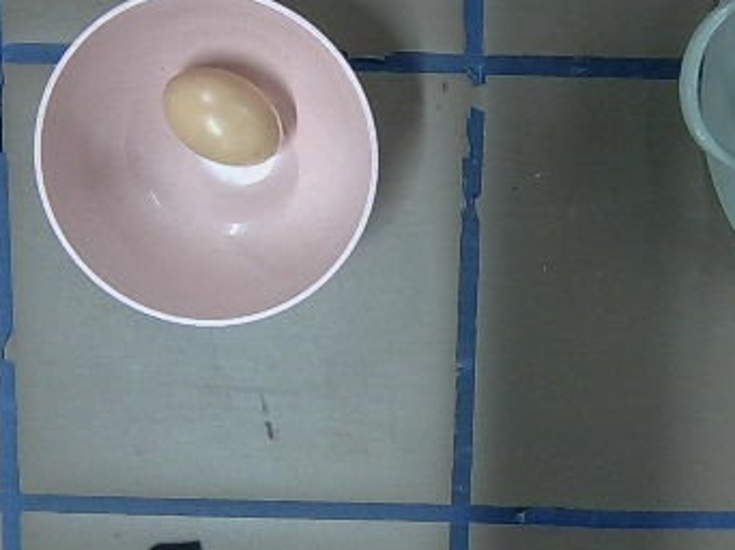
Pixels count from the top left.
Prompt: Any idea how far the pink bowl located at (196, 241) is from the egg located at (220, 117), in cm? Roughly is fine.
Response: Somewhere around 7 cm.

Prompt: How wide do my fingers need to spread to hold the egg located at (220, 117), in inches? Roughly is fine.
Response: My estimate is 2 in.

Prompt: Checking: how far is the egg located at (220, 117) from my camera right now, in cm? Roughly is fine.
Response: About 46 cm.

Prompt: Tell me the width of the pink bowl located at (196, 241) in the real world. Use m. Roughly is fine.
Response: Around 0.15 m, I'd say.

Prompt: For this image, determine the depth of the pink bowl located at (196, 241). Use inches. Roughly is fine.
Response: Around 19 in.

